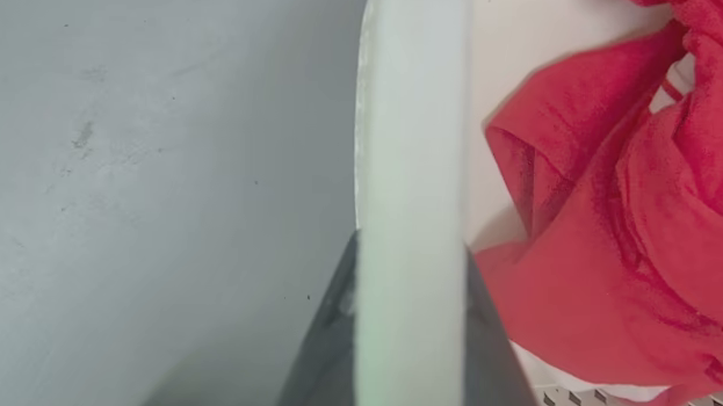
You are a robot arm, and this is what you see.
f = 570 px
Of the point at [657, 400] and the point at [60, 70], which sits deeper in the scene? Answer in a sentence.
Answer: I'd go with the point at [60, 70].
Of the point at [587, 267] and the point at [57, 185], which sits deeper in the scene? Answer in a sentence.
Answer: I'd go with the point at [57, 185].
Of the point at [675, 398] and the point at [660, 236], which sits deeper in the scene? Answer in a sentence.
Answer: I'd go with the point at [675, 398].
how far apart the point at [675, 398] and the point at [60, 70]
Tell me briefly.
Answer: Around 42.8 centimetres.
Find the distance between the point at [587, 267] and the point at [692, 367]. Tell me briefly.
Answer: Somewhere around 6.2 centimetres.
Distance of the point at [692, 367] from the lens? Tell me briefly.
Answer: Around 22.7 centimetres.
